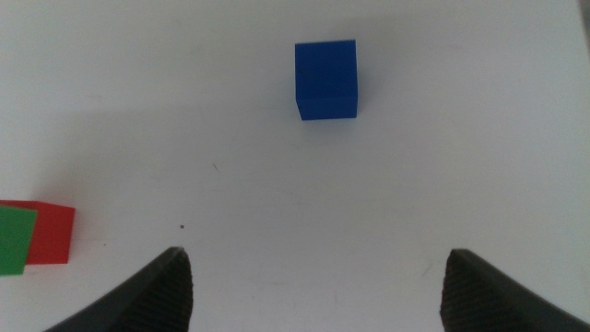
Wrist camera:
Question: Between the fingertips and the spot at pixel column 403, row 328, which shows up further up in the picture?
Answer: The fingertips

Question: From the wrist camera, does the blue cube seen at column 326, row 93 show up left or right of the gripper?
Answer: Right

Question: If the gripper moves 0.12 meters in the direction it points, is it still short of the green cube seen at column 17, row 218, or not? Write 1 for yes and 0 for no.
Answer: 1

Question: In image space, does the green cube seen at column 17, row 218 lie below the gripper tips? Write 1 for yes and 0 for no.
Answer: 0

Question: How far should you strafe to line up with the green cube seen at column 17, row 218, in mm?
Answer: Left: 224 millimeters

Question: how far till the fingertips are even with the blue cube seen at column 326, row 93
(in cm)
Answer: 22.6 centimeters

